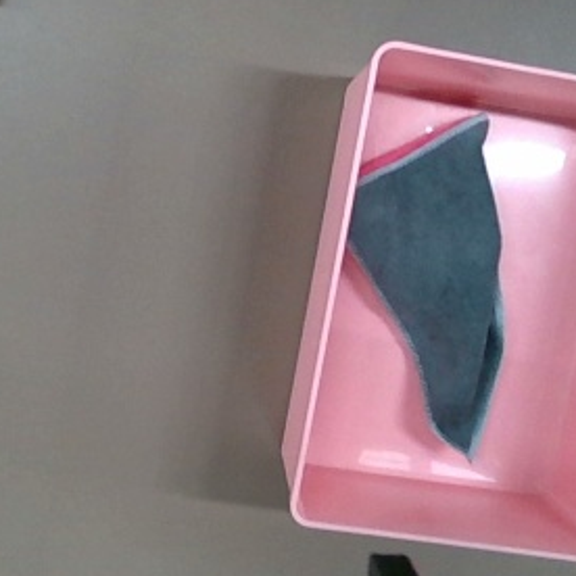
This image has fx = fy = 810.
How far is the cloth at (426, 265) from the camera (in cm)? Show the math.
Real size ≈ 22.8 cm
Edges: (414, 149), (445, 442)
Apparent size = √((445 − 414)² + (442 − 149)²) = 295 px
Depth = focal length × real size / apparent size = 810 × 22.8 / 295 = 62.6 cm
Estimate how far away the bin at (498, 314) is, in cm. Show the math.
Real size ≈ 32.1 cm
Edges: (457, 543), (543, 73)
Apparent size = √((543 − 457)² + (543 − 73)²) = 478 px
Depth = focal length × real size / apparent size = 810 × 32.1 / 478 = 54.4 cm
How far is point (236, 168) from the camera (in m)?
0.608
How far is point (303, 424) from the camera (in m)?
0.547
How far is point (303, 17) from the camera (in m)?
0.598
